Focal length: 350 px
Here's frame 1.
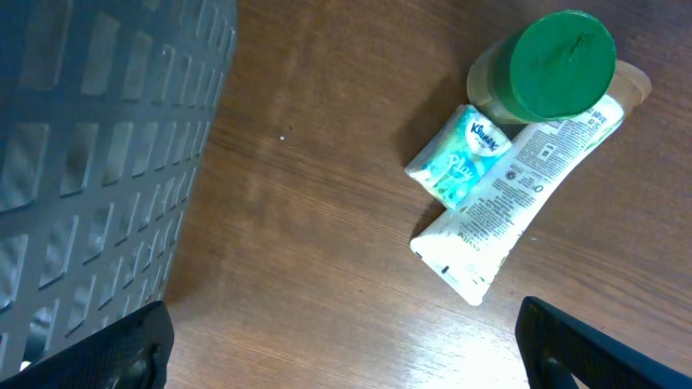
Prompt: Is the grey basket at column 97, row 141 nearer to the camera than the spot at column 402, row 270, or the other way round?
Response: the grey basket at column 97, row 141

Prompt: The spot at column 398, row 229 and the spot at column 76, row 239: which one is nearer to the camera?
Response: the spot at column 76, row 239

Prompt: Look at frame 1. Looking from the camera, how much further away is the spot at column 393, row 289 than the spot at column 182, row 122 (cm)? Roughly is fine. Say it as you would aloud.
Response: thirteen centimetres

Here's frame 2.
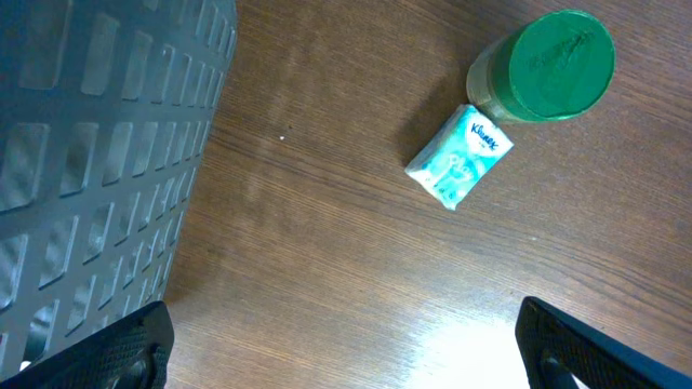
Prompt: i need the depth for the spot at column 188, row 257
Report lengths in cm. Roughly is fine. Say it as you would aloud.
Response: thirty-three centimetres

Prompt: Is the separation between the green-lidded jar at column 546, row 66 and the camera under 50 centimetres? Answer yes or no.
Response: yes

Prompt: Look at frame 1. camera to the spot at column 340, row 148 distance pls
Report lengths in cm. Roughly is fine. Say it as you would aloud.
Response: thirty-one centimetres

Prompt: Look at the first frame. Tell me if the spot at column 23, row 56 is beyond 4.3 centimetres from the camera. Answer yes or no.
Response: yes

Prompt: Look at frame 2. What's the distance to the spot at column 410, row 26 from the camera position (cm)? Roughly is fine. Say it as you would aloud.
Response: twenty-nine centimetres

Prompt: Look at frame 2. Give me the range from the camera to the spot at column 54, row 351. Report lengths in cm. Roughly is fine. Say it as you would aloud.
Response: fifteen centimetres

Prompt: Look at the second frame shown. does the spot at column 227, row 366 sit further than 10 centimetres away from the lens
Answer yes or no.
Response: yes

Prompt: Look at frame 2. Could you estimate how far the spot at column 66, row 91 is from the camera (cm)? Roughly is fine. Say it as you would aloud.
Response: eleven centimetres

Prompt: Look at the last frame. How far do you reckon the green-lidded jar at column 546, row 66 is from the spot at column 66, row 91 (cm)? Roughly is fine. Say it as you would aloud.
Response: twenty-four centimetres

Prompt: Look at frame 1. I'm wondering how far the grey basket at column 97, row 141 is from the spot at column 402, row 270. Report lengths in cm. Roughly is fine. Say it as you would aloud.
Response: twenty-six centimetres

